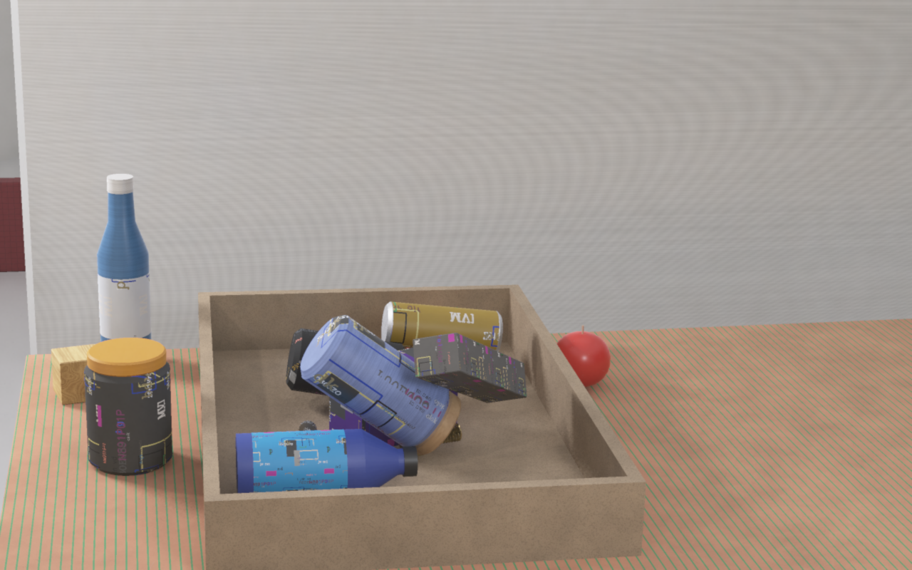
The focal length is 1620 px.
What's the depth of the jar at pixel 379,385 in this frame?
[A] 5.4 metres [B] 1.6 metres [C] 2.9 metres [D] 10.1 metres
[B]
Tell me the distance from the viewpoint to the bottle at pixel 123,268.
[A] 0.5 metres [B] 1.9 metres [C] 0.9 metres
[B]
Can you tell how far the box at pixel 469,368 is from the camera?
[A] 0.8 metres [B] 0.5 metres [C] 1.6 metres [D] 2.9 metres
[C]
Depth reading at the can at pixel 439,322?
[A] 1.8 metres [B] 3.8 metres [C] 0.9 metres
[A]
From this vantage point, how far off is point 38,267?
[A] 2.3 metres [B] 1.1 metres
[A]
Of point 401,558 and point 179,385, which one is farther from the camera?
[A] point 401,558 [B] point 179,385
[B]
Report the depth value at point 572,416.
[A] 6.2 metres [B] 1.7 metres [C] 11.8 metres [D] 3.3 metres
[B]
